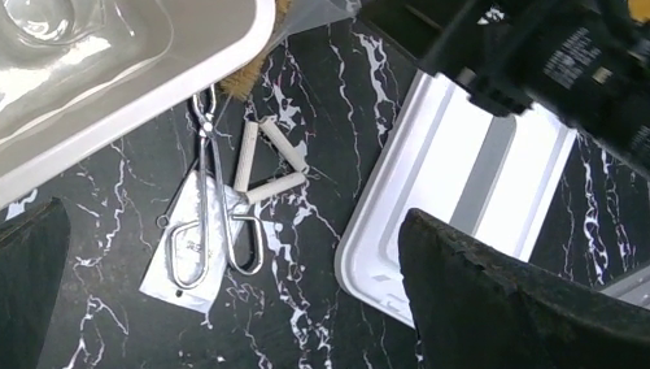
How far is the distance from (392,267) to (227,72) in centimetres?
29.8

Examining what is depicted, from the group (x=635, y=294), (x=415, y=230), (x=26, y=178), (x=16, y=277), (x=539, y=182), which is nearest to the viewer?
(x=16, y=277)

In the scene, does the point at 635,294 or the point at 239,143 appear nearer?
the point at 239,143

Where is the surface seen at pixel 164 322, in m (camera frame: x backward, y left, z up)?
(-0.413, 0.120, -0.103)

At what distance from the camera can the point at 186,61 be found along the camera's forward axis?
0.289 meters

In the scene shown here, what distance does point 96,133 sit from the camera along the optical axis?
0.770 feet

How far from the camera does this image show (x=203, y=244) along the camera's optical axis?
1.376 ft

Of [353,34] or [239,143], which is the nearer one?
[239,143]

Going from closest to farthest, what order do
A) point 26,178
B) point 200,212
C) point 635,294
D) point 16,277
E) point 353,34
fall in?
1. point 16,277
2. point 26,178
3. point 200,212
4. point 353,34
5. point 635,294

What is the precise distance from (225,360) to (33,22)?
28.9 centimetres

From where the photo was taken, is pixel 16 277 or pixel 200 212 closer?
pixel 16 277

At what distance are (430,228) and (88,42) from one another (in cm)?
31.0

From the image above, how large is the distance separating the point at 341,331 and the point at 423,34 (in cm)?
28.0

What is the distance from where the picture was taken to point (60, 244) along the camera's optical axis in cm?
13.5

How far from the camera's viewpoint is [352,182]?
19.72 inches

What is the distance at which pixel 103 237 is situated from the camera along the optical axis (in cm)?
38.1

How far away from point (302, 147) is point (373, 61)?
10.4cm

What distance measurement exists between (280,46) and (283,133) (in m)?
0.071

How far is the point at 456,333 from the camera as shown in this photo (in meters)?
0.116

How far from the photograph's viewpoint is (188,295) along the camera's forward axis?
0.420 meters

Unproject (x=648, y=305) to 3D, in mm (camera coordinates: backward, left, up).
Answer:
(-780, -399, -149)

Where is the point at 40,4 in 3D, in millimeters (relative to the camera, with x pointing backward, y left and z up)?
(-338, 186, 118)

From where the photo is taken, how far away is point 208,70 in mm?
262
